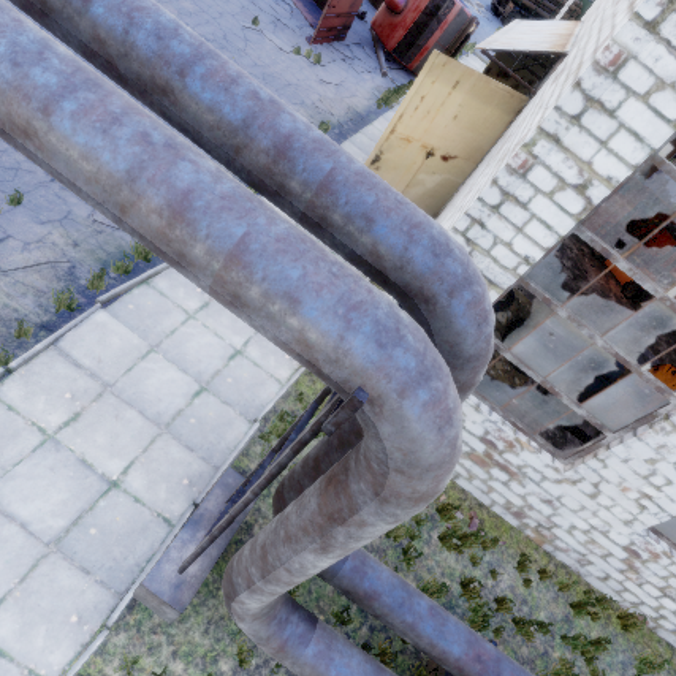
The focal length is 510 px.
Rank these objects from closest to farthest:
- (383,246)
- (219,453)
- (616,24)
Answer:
1. (383,246)
2. (616,24)
3. (219,453)

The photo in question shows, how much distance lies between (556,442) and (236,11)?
649 inches

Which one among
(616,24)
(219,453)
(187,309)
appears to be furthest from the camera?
(187,309)

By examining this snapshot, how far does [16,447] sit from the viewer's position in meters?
6.38

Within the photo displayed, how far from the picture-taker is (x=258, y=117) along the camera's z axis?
3.21m

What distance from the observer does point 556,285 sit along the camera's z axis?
51.0ft

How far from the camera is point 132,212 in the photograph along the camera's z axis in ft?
8.27

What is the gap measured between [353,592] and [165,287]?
5832mm

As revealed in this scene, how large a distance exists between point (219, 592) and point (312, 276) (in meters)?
5.50

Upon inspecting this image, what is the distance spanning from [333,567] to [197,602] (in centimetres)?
178

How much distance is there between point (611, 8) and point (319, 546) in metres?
8.95

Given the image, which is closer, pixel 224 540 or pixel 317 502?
pixel 317 502

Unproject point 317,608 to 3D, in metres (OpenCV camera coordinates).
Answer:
(-0.28, 3.72, 6.90)

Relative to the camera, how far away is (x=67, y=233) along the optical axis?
8.62m

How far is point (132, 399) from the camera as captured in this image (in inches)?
293

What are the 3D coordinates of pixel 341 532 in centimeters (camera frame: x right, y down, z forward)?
(2, 133, 342)

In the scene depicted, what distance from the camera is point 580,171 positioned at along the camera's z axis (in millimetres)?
5653

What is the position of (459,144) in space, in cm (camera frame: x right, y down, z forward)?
(284, -448, 1180)

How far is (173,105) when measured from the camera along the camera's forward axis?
3.29 metres

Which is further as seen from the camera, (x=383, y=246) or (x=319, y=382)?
(x=319, y=382)

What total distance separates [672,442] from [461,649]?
13.4ft

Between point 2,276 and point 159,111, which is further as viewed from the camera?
point 2,276

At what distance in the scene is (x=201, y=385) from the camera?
8.11 meters
